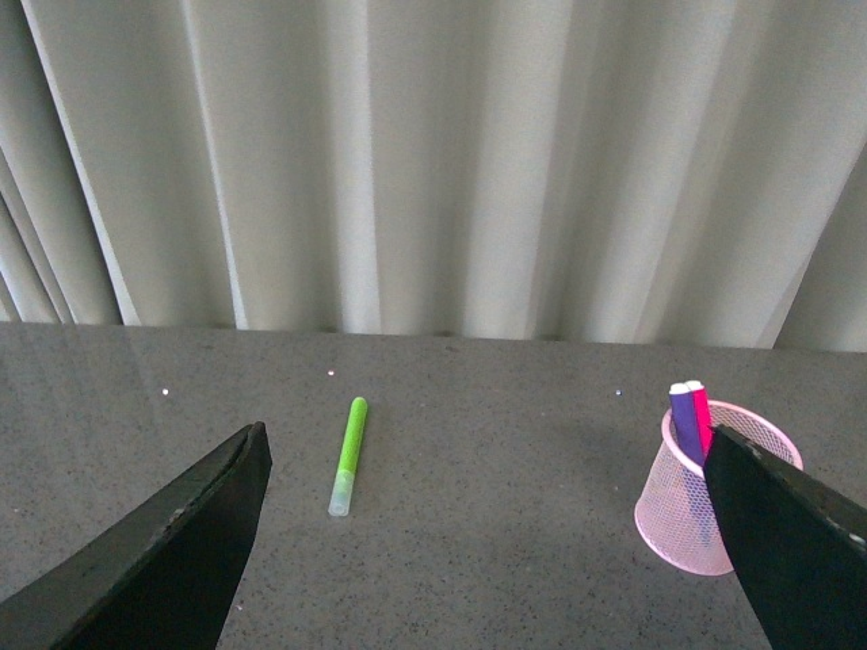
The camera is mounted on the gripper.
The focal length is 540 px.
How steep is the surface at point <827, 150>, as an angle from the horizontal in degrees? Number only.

86

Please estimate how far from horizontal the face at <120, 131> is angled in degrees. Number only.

85

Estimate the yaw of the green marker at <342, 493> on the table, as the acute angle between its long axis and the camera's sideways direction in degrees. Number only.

88

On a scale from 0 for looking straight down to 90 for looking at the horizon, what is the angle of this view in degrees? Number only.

59

